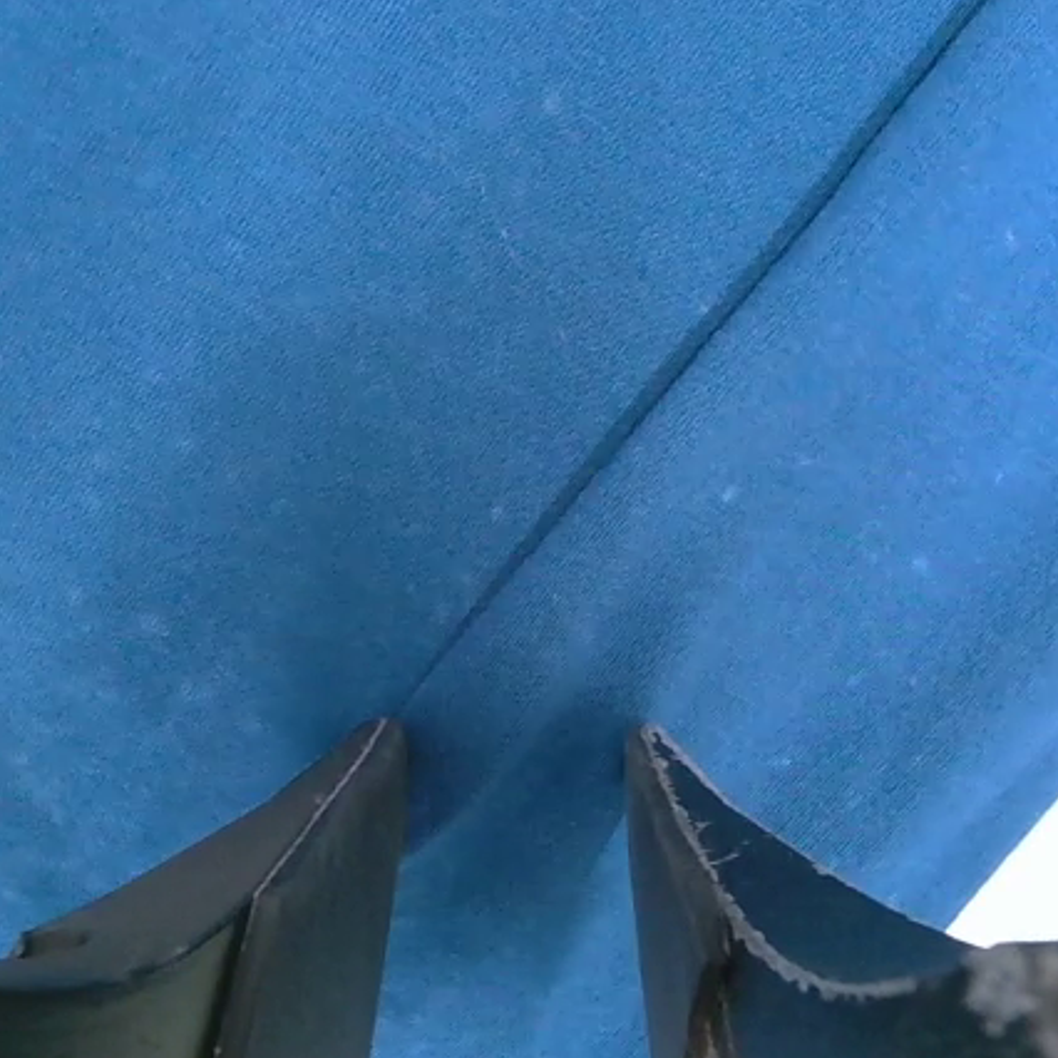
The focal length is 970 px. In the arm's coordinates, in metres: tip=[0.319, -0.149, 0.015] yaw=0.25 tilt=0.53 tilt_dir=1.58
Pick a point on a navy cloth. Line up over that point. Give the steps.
Navy cloth: at (810, 376)
Spot straight below the gripper: (511, 741)
Offset right in the image ≈ 0.038 m
Offset up in the image ≈ 0.056 m
Image right, in the arm's axes = (cos(yaw), sin(yaw)) = (cos(0.25), sin(0.25)) = (0.969, 0.247)
Image up, in the arm's axes = (-sin(yaw), cos(yaw)) = (-0.247, 0.969)
Move = offset right × image right + offset up × image up = 0.038 × (0.969, 0.247) + 0.056 × (-0.247, 0.969) = (0.023, 0.064) m
Goal = tip + move = (0.319, -0.149) + (0.023, 0.064) = (0.342, -0.085) m
Length of the move = √(0.023² + 0.064²) = 0.068 m
Lined up before the move (within 0.02 m)? 0.068 ≥ 0.02, so no
